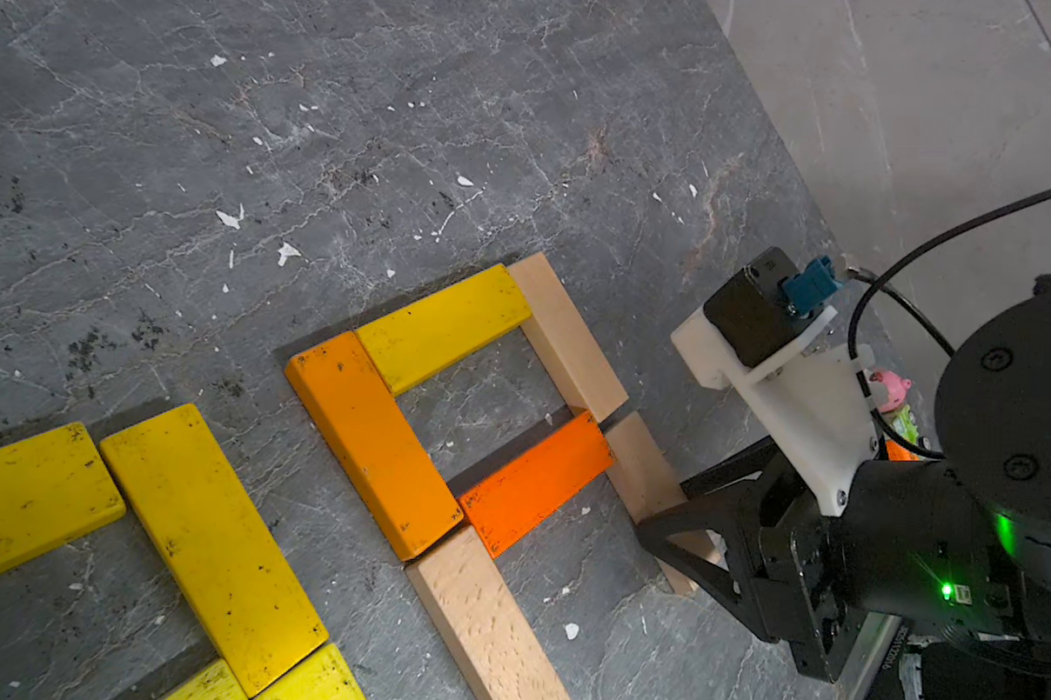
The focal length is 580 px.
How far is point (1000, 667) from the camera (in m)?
0.34
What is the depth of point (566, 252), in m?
0.35
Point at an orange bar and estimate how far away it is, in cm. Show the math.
Location: (521, 495)
Endpoints: (520, 456), (557, 507)
Apparent span = √((557 - 520)² + (507 - 456)²) = 63 px
Actual span ≈ 2.8 cm
Distance from the camera = focal length · actual span / apparent span = 580 · 2.8 / 63 = 25.8 cm
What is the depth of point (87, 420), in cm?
19.5
